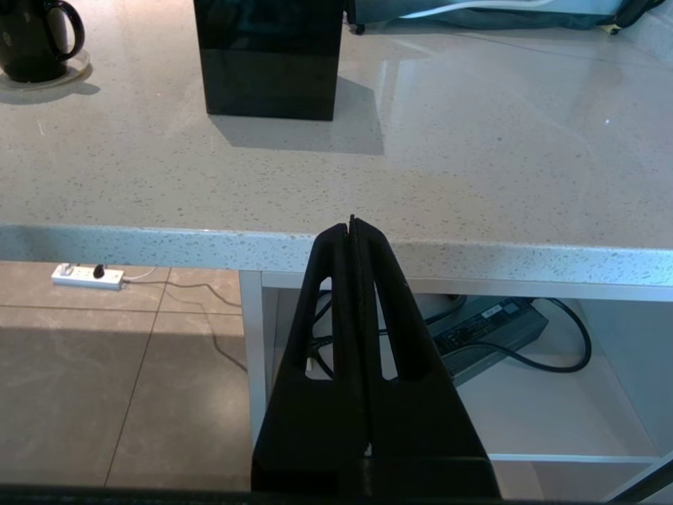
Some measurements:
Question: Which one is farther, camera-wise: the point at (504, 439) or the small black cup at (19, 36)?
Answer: That would be the point at (504, 439).

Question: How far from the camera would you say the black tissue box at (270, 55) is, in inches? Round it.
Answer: 16 in.

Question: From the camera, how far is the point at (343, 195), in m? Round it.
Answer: Its depth is about 0.37 m.

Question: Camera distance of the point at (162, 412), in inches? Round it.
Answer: It's about 43 in away.

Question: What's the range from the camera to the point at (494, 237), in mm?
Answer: Around 352 mm.

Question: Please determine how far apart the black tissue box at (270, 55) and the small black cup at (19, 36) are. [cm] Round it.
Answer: Roughly 27 cm in a straight line.

